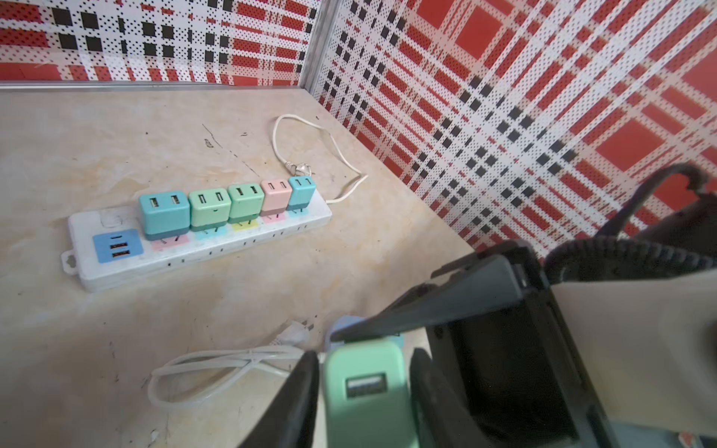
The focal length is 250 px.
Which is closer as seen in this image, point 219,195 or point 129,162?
point 219,195

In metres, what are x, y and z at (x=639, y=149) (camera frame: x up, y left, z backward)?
(0.127, -0.523, -0.478)

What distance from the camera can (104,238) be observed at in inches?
10.16

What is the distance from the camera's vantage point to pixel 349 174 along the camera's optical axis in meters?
0.588

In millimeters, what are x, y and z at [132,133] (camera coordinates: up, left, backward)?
(126, 355, -385)

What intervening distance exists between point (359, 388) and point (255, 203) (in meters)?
0.300

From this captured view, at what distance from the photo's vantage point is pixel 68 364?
8.51 inches

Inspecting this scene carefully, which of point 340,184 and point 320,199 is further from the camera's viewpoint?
point 340,184

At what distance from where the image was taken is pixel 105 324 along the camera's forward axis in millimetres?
241

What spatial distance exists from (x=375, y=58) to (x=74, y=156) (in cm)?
62.8

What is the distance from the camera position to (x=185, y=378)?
24.5cm

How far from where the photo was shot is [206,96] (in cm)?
52.2

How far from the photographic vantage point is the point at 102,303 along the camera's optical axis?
0.250m

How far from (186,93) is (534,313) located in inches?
25.06

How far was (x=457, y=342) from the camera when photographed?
14.1cm

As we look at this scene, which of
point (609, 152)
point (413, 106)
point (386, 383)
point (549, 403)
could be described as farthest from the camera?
point (413, 106)

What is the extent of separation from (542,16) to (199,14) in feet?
2.187
